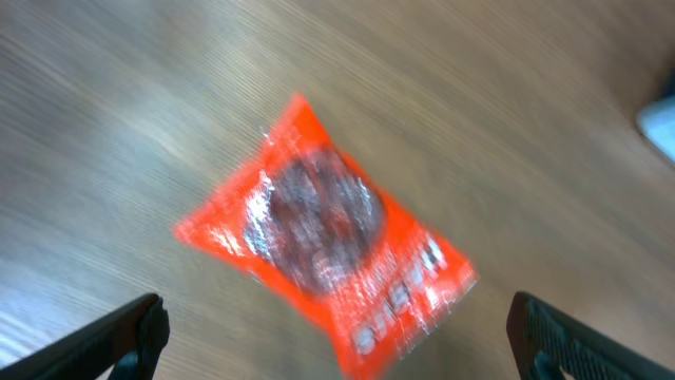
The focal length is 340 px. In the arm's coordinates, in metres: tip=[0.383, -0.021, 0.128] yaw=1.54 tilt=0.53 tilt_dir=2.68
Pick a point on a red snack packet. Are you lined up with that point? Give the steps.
Red snack packet: at (299, 222)
Going straight down, the gripper lands at: (287, 244)
Gap right in the image ≈ 0.008 m
Gap up in the image ≈ 0.015 m
Image right, in the arm's axes = (cos(yaw), sin(yaw)) = (cos(1.54), sin(1.54)) = (0.031, 1.000)
Image up, in the arm's axes = (-sin(yaw), cos(yaw)) = (-1.000, 0.031)
Move = gap right · image right + gap up · image up = 0.008 · (0.031, 1.000) + 0.015 · (-1.000, 0.031) = (-0.015, 0.008) m
New position = tip + move = (0.383, -0.021) + (-0.015, 0.008) = (0.368, -0.013) m
Distance to move = √((-0.015)² + 0.008²) = 0.017 m
Lined up (within 0.02 m)? 0.017 < 0.02, so yes
